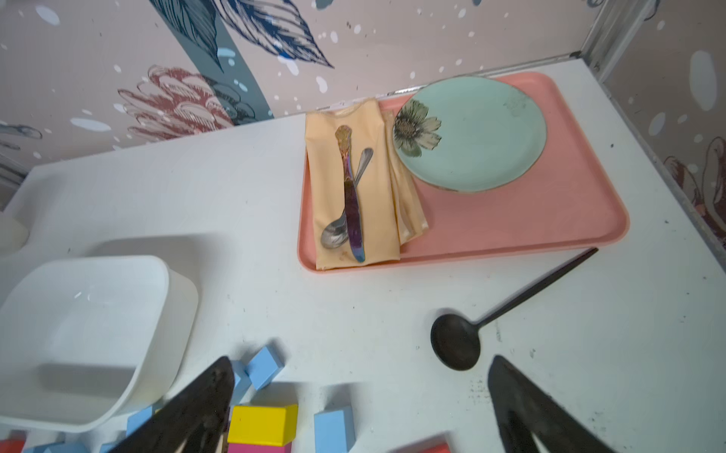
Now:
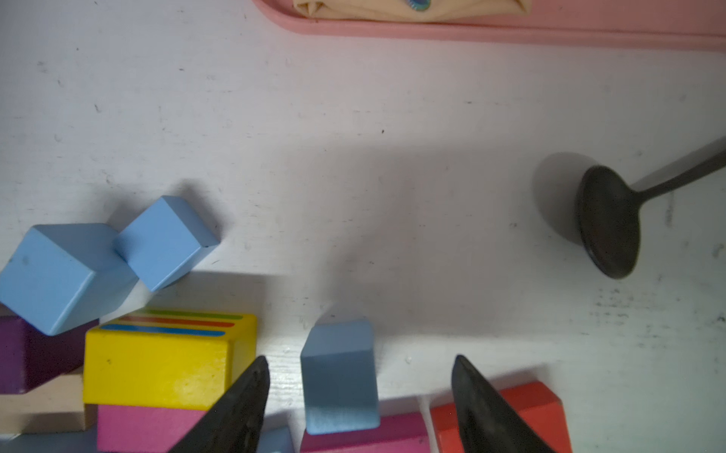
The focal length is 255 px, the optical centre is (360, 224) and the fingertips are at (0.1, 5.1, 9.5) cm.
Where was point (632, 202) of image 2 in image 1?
[473, 329]
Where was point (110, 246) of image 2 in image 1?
[243, 369]
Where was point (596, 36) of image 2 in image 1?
[436, 260]
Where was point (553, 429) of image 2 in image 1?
out of view
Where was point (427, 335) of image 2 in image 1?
[381, 414]
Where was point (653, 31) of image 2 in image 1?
[465, 252]
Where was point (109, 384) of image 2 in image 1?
[241, 432]
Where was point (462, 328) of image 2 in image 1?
[399, 409]
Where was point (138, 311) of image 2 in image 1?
[248, 402]
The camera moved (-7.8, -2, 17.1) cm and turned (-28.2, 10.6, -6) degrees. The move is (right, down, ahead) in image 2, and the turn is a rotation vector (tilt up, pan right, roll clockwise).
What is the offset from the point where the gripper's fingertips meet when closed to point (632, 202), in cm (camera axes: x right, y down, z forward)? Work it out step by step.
In image 1: (473, 329)
Lens distortion: small
Corrected for the turn = (473, 329) rotated by (28.2, -10.6, 6) degrees = (410, 203)
Shift in x = 410 - 632 = -222 px
Pixels from centre = 410 - 360 = 50 px
Depth = (focal length * move right - pixels from centre * move ahead) / shift = (255 * (-7.8) - 50 * 17.1) / (-222) = (-1989 - 855) / (-222) = -2844 / (-222) = 12.8 cm
Right of the camera = (x - centre x) * depth / focal length = (632 - 360) * 12.8 / 255 = 13.7 cm
Down from the camera = (y - centre y) * depth / focal length = (202 - 224) * 12.8 / 255 = -1.1 cm
Offset = (right, down, depth) - fingertips = (13.7, -1.1, 12.8) - (0.1, 5.1, 9.5) = (13.6, -6.2, 3.3) cm
Between the fingers? no
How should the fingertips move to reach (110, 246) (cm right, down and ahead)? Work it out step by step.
In image 1: (243, 369)
Lens distortion: small
Corrected for the turn = (243, 369) rotated by (28.2, -10.6, 6) degrees = (192, 223)
Shift in x = 192 - 110 = 82 px
Pixels from centre = 192 - 360 = -168 px
Depth = (focal length * move right - pixels from centre * move ahead) / shift = (255 * (-7.8) - (-168) * 17.1) / 82 = (-1989 - (-2872.8)) / 82 = 883.8 / 82 = 10.8 cm
Right of the camera = (x - centre x) * depth / focal length = (110 - 360) * 10.8 / 255 = -10.6 cm
Down from the camera = (y - centre y) * depth / focal length = (246 - 224) * 10.8 / 255 = 0.9 cm
Offset = (right, down, depth) - fingertips = (-10.6, 0.9, 10.8) - (0.1, 5.1, 9.5) = (-10.7, -4.2, 1.3) cm
Between the fingers? no
